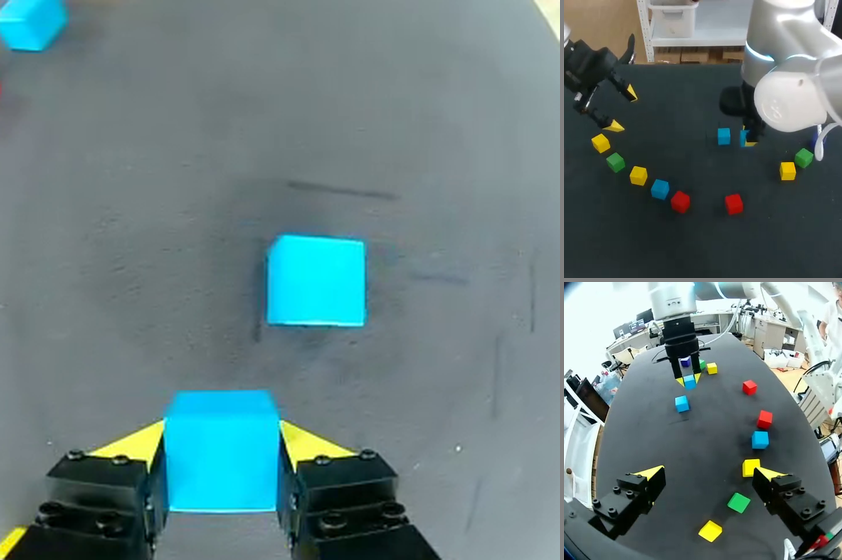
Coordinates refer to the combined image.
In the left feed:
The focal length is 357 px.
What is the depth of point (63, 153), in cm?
14.5
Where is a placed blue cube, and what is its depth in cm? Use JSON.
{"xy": [315, 280], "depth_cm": 11.6}
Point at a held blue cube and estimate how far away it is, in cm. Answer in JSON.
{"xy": [221, 469], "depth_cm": 8.3}
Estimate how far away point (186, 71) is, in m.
0.152
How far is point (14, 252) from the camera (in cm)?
14.0
